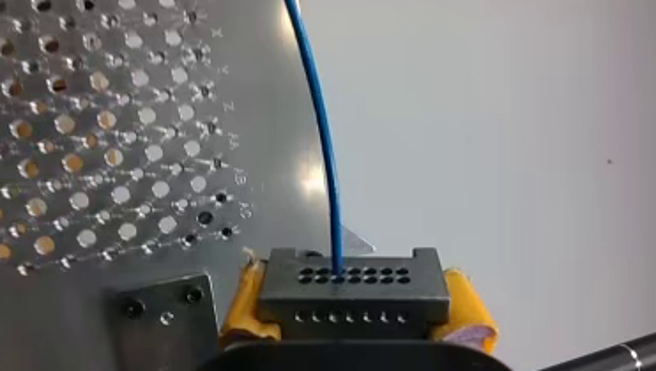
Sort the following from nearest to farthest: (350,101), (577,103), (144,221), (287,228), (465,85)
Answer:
(144,221) < (287,228) < (350,101) < (465,85) < (577,103)

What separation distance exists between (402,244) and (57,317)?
0.212 m

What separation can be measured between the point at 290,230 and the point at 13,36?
172 millimetres

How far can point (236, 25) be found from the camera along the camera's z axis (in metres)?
0.304

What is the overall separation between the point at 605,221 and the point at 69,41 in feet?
1.289

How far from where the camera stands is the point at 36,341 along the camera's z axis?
27.7 cm

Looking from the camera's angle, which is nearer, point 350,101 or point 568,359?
point 350,101

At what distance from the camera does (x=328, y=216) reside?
0.323 metres

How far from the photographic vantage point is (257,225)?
310mm

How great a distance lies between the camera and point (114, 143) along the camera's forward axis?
11.26 inches

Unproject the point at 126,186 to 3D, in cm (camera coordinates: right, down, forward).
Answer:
(-10.7, 0.1, 28.9)

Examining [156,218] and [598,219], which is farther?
[598,219]

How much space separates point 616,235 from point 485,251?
122 millimetres

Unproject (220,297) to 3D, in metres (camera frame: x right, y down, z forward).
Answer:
(-0.062, 0.064, 0.305)

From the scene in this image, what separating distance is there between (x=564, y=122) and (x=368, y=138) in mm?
162

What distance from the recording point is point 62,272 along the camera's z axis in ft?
0.920

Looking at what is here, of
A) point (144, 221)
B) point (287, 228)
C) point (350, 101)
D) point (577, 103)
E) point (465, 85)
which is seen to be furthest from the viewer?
point (577, 103)

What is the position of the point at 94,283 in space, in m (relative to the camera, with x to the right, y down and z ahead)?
(-0.123, 0.052, 0.285)

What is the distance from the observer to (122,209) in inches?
11.34

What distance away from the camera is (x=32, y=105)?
0.275m

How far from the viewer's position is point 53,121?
278 millimetres

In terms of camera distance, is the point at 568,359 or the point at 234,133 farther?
the point at 568,359

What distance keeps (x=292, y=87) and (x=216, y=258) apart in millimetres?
108
